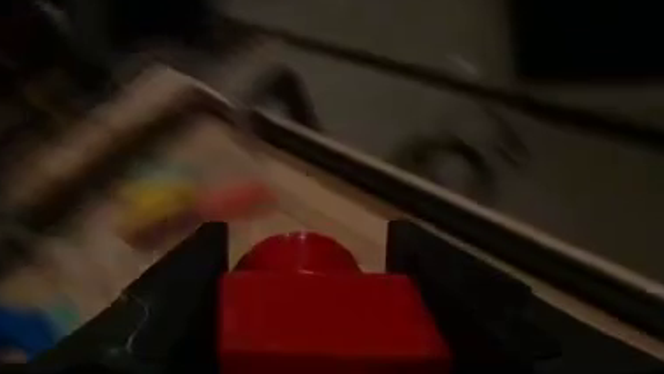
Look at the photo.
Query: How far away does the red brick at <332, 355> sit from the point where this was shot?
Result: ~0.08 m
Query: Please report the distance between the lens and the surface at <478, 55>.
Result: ~2.14 m
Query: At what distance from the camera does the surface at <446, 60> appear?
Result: ~2.17 m
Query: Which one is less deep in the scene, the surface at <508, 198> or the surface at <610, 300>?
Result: the surface at <610, 300>
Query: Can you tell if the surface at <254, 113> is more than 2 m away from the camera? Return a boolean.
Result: false
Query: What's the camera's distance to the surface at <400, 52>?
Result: ~2.30 m
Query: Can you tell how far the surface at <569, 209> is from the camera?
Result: ~1.58 m
